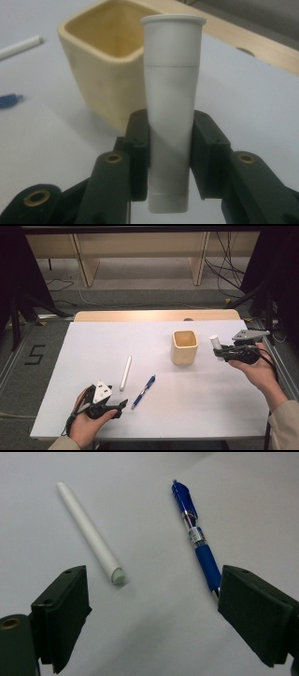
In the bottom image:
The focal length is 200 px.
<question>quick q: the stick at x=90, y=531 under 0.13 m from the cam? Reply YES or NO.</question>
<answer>NO</answer>
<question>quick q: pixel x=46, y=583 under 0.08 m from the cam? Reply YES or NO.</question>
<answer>NO</answer>
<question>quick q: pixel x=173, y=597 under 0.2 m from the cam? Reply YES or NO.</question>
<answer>YES</answer>
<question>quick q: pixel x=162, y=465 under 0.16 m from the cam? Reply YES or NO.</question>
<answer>NO</answer>
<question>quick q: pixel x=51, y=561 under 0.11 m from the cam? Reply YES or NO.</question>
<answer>NO</answer>
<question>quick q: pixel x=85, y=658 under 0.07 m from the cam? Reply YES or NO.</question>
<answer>NO</answer>
